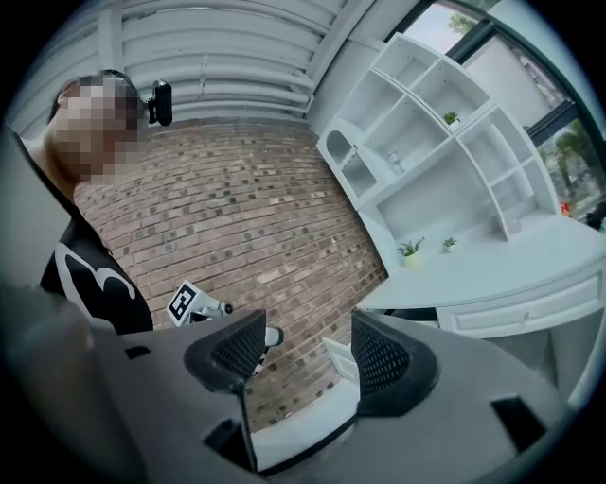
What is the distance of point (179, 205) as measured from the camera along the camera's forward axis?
606 mm

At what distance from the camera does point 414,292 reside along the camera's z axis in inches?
19.87

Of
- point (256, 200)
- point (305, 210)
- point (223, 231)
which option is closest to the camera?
point (223, 231)

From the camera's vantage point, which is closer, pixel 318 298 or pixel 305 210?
pixel 318 298

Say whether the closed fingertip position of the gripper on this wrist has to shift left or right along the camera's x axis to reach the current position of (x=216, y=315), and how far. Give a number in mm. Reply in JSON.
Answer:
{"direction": "left", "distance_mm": 130}

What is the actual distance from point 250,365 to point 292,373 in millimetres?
755

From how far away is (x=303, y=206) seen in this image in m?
0.935

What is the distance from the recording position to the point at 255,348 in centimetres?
7.5

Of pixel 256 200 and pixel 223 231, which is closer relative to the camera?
pixel 223 231

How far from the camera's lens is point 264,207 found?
0.813 meters

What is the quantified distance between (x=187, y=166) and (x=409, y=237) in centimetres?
157.7

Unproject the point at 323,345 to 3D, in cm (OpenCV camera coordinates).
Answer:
(10.3, 56.4, 66.6)

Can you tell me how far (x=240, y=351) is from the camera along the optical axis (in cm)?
6.0

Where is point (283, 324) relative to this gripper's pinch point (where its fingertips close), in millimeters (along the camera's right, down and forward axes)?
(-93, 355, 526)

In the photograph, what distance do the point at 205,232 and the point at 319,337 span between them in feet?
2.615

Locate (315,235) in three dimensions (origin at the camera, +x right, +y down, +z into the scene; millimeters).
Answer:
(72, -30, 892)

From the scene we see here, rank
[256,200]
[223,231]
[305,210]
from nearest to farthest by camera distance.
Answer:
[223,231] → [256,200] → [305,210]

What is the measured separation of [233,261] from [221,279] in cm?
10.2

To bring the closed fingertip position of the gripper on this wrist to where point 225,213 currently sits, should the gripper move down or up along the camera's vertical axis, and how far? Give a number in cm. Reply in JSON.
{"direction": "up", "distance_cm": 20.1}

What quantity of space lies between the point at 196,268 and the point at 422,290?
99.0 centimetres

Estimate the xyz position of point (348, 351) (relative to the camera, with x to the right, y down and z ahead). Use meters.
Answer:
(0.150, 0.372, 0.399)

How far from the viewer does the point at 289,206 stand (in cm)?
88.9

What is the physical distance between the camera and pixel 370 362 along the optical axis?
61 mm

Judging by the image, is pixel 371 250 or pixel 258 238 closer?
pixel 258 238

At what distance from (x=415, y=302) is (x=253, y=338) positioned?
1.984ft

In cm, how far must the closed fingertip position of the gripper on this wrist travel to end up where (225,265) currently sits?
63.4

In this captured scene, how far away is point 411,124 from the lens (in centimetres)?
62.6
